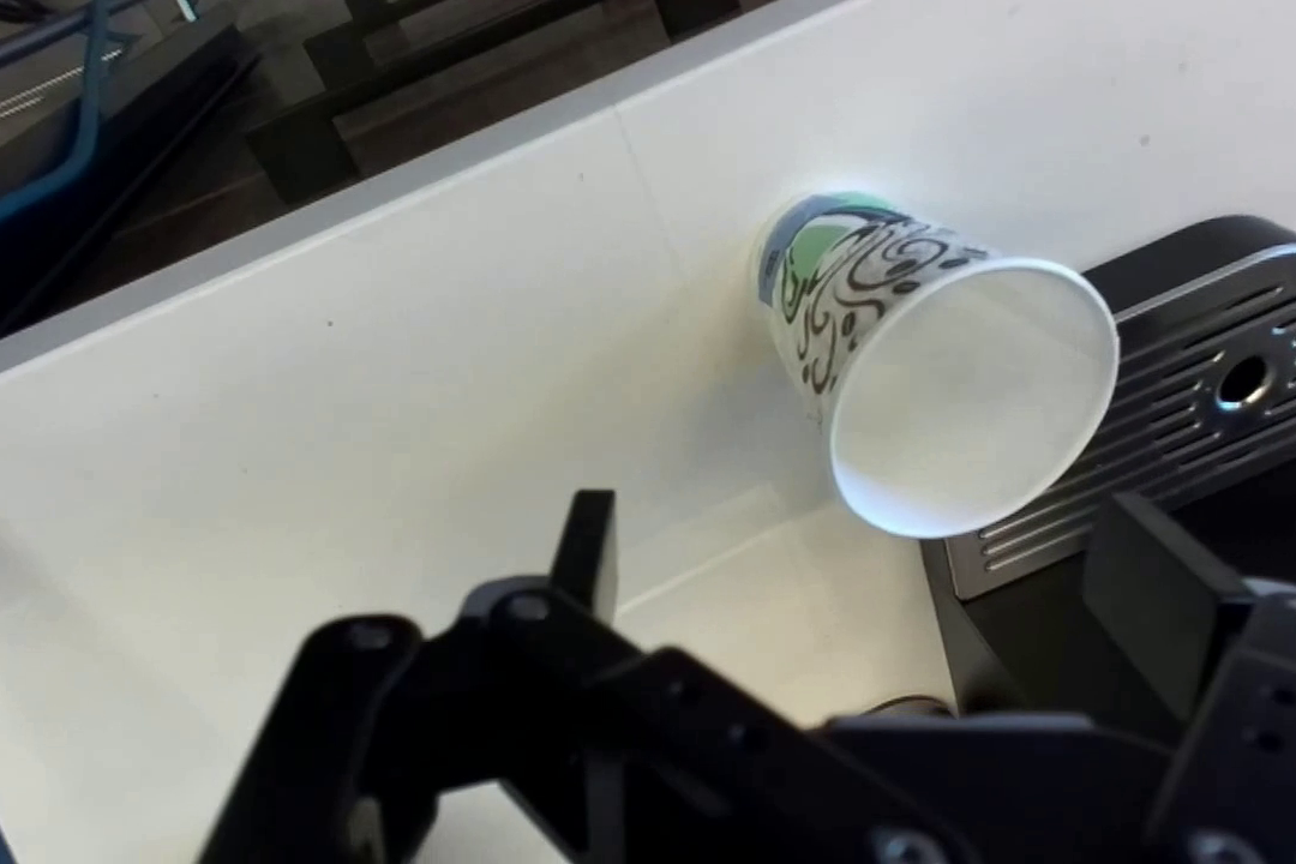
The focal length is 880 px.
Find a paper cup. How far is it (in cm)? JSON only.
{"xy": [943, 337], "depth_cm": 30.0}
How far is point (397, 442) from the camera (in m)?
0.34
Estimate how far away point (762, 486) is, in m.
0.40
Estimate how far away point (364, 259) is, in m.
0.30
